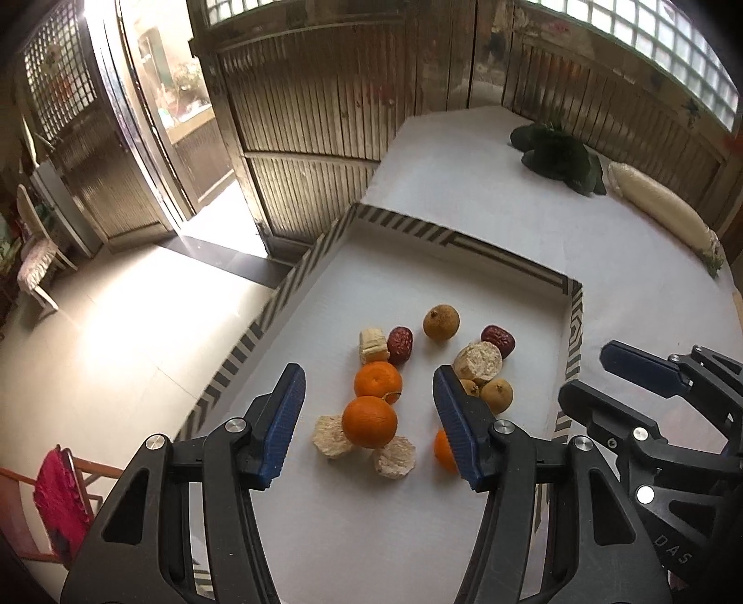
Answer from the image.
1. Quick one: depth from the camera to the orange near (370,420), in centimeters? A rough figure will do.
About 14 centimeters.
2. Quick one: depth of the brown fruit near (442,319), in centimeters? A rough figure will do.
About 20 centimeters.
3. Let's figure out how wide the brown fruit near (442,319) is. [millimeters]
roughly 25 millimeters
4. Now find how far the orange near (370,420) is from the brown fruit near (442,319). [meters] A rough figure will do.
My estimate is 0.09 meters.
